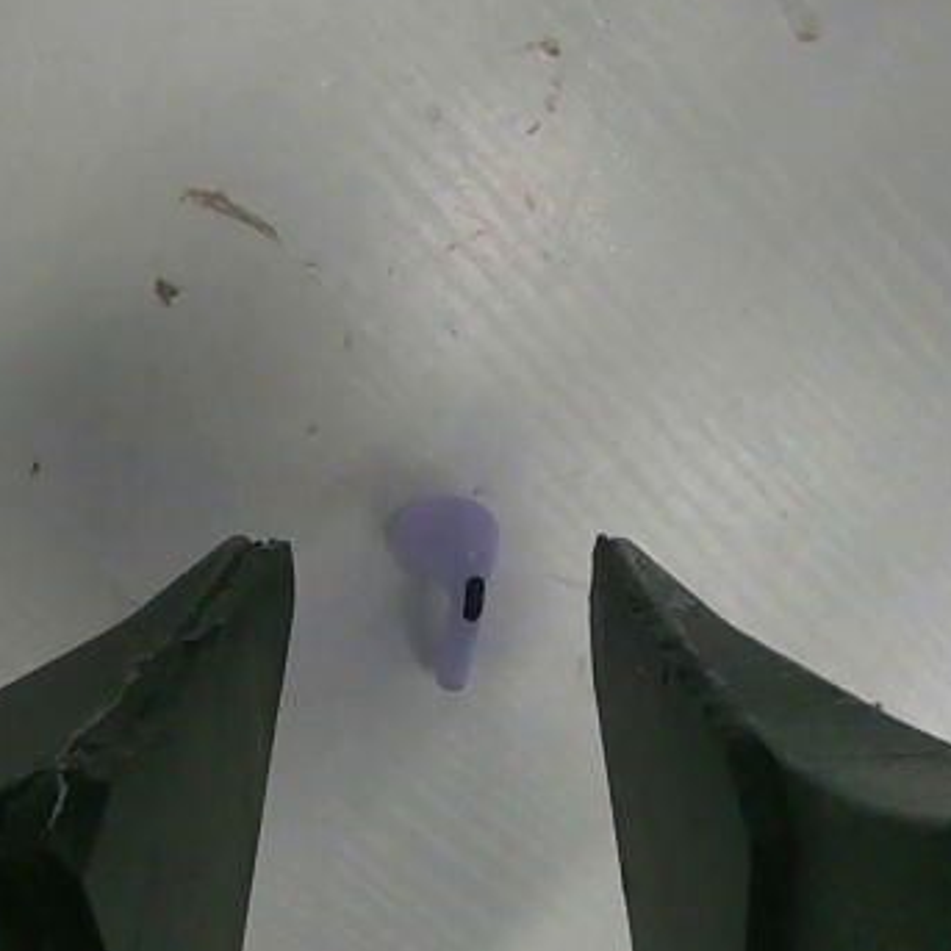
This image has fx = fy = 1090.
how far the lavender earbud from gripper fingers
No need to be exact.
1in
